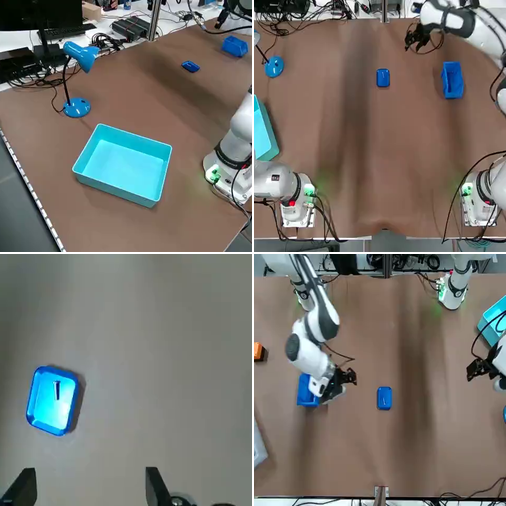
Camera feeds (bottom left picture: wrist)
Question: Does aligning the hand with the long screw at (56, 390) involve moving right? Write 1 for yes and 0 for no.
Answer: 0

Question: In the direction the gripper is pointing, how far off is the long screw at (56, 390)? Use a full sentence.
Answer: The long screw at (56, 390) lies ahead of the gripper tips, along the gripper axis, by 245 mm.

